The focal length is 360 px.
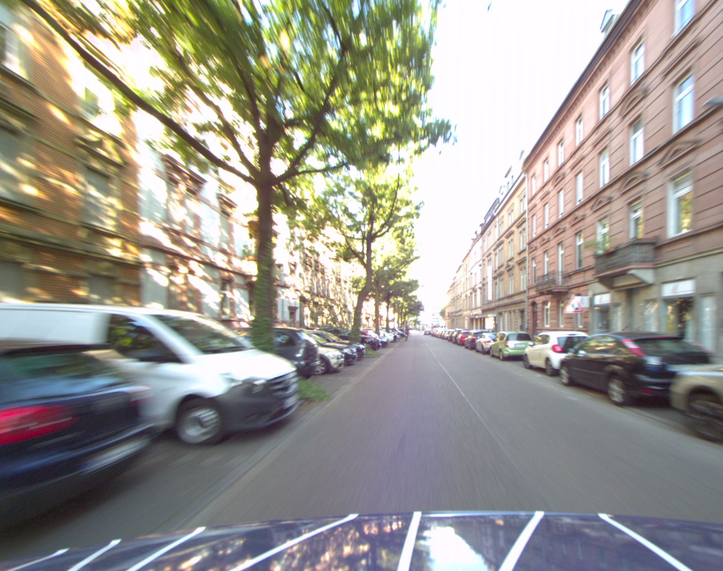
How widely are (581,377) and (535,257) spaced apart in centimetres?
2219

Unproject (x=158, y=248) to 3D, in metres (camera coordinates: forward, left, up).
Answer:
(15.90, 7.68, 1.27)

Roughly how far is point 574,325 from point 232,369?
2064cm

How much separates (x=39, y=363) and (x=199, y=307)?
15.8 m

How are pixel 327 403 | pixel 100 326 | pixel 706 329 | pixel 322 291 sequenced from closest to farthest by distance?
pixel 100 326
pixel 327 403
pixel 706 329
pixel 322 291

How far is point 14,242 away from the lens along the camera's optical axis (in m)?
11.0

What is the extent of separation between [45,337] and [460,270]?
255 feet

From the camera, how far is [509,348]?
16.1 metres

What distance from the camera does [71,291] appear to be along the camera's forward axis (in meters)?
12.6

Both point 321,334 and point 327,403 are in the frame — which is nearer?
point 327,403

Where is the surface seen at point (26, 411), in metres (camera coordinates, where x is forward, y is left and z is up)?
(2.89, 2.33, -0.92)

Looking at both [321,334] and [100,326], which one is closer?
[100,326]

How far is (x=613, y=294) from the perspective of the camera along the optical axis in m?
15.7

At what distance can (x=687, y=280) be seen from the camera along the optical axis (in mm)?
10963

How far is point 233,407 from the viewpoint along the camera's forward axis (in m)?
4.81

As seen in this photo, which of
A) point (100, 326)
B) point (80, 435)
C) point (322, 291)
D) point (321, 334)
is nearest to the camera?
point (80, 435)

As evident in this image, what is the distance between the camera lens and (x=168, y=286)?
16.8 metres

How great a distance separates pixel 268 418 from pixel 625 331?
1620 centimetres

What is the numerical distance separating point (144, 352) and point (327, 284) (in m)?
39.2

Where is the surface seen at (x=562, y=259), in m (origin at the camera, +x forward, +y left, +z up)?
(22.88, -13.66, 1.78)

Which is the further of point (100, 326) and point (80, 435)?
point (100, 326)

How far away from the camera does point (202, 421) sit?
4805mm

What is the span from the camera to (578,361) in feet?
26.6
